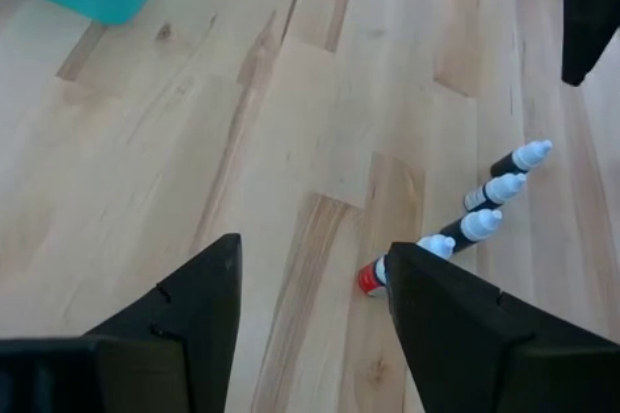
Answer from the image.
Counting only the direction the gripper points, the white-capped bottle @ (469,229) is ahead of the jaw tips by 14.2 centimetres.
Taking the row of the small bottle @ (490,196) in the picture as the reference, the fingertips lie below it.
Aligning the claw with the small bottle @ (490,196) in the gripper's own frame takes 13.3 centimetres to the right and 5.3 centimetres down.
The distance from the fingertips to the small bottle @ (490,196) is 22.2 centimetres.
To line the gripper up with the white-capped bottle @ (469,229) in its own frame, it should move 10.8 centimetres to the right and 6.4 centimetres down.
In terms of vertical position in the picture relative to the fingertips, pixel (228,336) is further down.
